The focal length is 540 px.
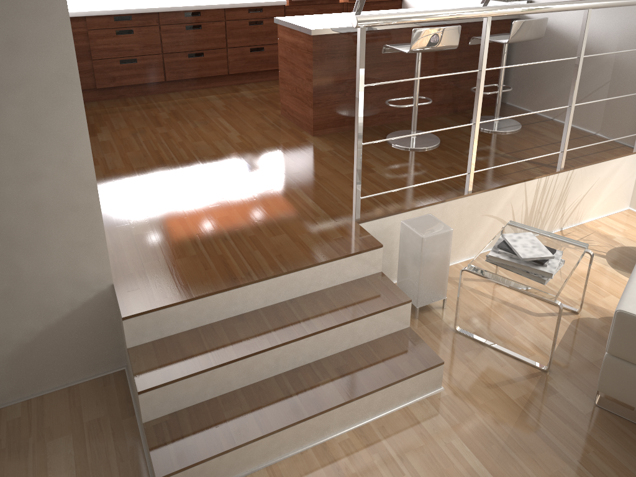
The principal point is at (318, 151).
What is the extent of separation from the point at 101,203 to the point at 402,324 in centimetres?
175

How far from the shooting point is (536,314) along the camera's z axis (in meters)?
2.83

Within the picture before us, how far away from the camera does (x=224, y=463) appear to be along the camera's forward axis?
75.8 inches

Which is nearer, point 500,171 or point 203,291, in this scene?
point 203,291

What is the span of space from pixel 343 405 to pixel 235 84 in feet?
12.6

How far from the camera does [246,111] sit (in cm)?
463

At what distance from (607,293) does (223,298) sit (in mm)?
2122

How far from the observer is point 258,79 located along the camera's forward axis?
5.55 metres

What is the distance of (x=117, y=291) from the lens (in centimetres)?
227

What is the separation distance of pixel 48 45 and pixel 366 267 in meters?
1.66

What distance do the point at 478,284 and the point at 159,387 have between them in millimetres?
1844

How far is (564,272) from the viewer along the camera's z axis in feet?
8.16

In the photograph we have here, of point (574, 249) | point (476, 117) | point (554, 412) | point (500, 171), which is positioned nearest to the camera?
point (554, 412)

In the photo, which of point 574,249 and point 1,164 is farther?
point 574,249

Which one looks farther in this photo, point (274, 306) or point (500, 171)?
point (500, 171)

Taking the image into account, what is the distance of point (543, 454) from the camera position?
6.77 feet

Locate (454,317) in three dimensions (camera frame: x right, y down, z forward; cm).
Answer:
(71, 86, 281)

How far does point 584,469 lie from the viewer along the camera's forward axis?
6.58 feet

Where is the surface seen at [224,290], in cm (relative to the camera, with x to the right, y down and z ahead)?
(-39, 59, 229)

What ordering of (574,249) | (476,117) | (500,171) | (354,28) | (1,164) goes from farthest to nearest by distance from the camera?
1. (354,28)
2. (500,171)
3. (476,117)
4. (574,249)
5. (1,164)

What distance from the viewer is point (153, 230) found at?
9.02ft

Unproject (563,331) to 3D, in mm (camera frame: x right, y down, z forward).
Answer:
(1220, 899, 2709)

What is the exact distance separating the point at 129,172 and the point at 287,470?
206 centimetres
